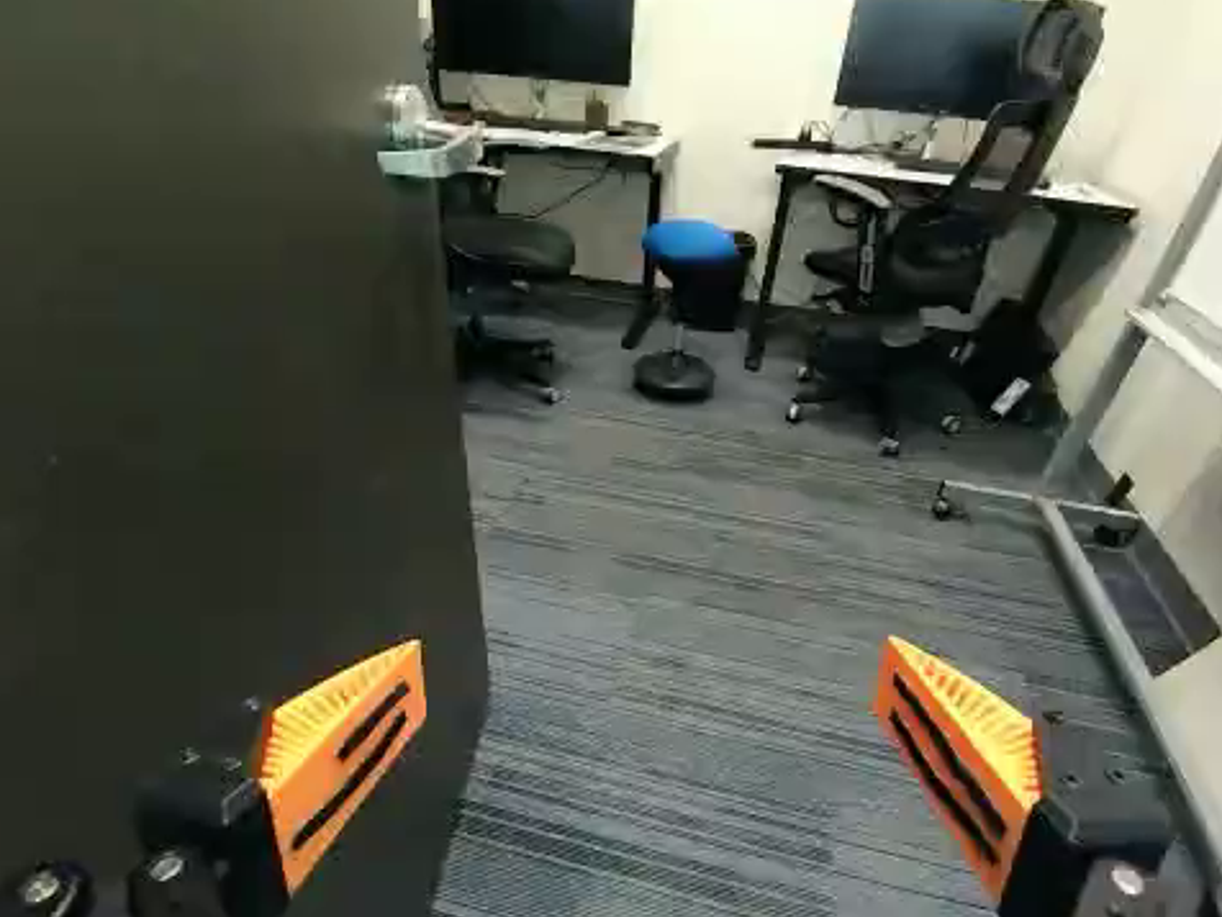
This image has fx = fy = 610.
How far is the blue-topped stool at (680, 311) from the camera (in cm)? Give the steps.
Actual size ≈ 61.2 cm
Opposite edges: (658, 396), (705, 222)
Size in pixels = sqrt((705 - 658)^2 + (396 - 222)^2) = 180 px
Distance = focal length * actual size / size in pixels = 610 * 61.2 / 180 = 207.4 cm
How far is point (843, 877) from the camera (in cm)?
103.3
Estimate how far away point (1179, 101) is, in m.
1.95
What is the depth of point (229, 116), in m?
0.35
